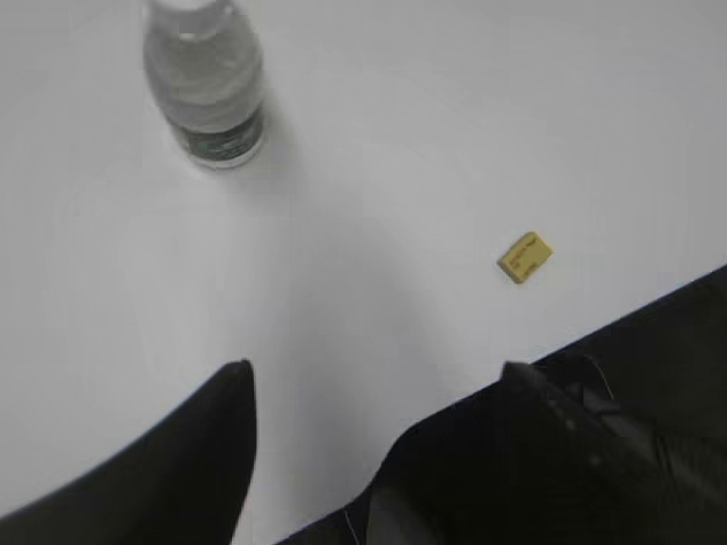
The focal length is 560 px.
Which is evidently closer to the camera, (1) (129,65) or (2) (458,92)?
(1) (129,65)

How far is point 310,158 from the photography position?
381 millimetres

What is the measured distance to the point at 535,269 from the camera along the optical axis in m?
0.387

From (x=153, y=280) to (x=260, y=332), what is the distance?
0.245 feet

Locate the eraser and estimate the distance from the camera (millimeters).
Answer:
(525,256), 386 millimeters

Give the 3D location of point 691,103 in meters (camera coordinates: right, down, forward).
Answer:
(0.248, -0.128, 0.427)

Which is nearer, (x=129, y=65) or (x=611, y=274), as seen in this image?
(x=129, y=65)

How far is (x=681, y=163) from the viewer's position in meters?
0.420

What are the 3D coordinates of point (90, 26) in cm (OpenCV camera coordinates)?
(-17.9, -16.1, 36.8)

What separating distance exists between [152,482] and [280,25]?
371 mm

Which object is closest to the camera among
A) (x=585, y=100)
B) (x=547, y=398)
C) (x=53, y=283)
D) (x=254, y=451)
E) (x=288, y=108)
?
(x=547, y=398)

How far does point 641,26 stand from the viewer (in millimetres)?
428

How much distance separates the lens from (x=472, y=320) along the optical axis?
0.386m

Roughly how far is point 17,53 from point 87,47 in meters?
0.043

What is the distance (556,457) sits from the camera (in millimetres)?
89

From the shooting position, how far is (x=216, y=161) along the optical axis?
350 millimetres

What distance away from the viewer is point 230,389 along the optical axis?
0.339 feet

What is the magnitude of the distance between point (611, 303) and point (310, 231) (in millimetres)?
217
